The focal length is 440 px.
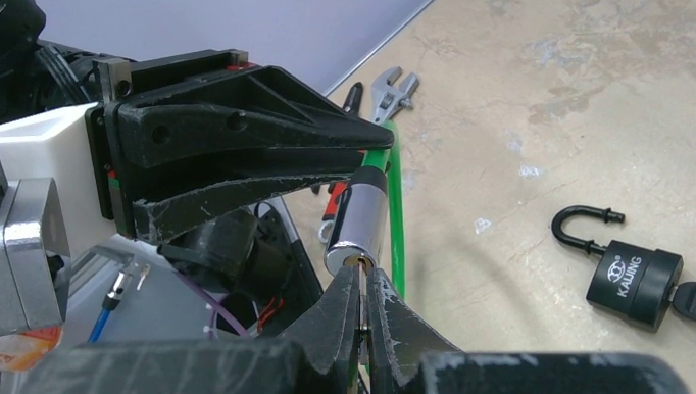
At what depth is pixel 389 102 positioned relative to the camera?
564 millimetres

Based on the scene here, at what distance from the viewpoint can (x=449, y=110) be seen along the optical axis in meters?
0.517

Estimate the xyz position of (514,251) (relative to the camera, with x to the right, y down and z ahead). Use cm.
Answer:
(15.1, 4.9, 39.2)

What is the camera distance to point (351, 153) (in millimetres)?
230

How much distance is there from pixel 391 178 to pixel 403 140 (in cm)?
31.1

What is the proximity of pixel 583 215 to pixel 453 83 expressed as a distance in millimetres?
237

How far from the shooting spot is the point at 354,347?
79mm

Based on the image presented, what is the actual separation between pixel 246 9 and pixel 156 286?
42.1 cm

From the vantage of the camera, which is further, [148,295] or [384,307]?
[148,295]

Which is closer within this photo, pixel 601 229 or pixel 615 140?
pixel 601 229

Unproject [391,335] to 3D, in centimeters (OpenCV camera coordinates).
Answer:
(0.8, 2.7, 8.5)

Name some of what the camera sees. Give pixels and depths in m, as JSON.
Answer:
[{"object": "black padlock", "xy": [639, 279], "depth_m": 0.300}]

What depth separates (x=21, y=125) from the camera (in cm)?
16.5

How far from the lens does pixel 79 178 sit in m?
0.177

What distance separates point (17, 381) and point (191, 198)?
0.814 meters

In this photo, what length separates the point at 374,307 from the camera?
10.2cm

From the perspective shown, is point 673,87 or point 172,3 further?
point 172,3

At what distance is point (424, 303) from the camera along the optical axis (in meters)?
0.419
